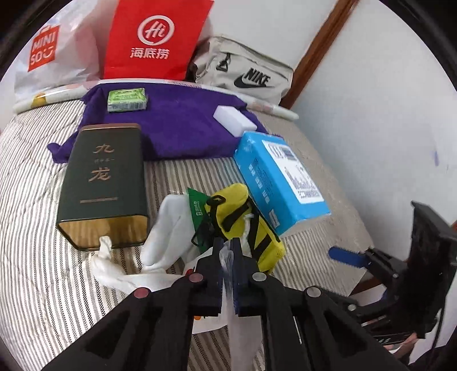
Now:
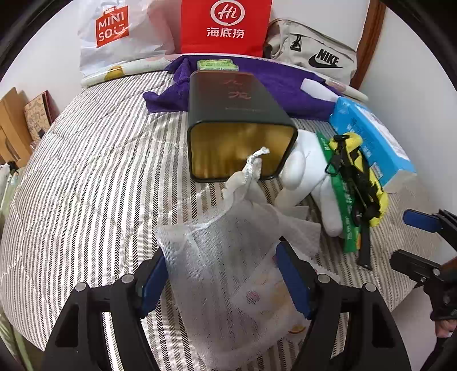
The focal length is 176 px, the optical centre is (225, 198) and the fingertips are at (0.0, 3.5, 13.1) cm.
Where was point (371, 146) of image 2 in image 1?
[270, 192]
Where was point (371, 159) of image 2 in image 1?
[269, 206]
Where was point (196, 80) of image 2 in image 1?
[77, 144]
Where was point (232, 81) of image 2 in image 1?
[104, 148]
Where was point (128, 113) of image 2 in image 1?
[39, 161]
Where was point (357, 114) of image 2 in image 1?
[261, 153]
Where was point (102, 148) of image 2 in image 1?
[18, 206]
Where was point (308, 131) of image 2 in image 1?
[179, 194]
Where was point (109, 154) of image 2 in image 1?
[23, 214]
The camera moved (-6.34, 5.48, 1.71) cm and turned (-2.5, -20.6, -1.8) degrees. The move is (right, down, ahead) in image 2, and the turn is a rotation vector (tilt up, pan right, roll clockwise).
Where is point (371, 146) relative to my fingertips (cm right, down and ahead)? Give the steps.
Match in image 1: (270, 192)
Lens distortion: too large to triangulate
Depth ≈ 16.5 cm
Right of the camera ≈ 19.3 cm
Down from the camera ≈ -6.8 cm
Offset = (right, down, depth) − fingertips = (19.3, -6.8, 16.5) − (0.0, 3.5, 13.1) = (19.3, -10.3, 3.4) cm
Would the fingertips close on that exact spot? no
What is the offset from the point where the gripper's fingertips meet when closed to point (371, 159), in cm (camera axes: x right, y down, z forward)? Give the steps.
Match in image 1: (269, 206)
Lens distortion: too large to triangulate
Depth ≈ 17.0 cm
Right of the camera ≈ 19.4 cm
Down from the camera ≈ -5.1 cm
Offset = (right, down, depth) − fingertips = (19.4, -5.1, 17.0) − (0.0, 3.5, 13.1) = (19.4, -8.6, 3.9) cm
Would the fingertips close on that exact spot? no
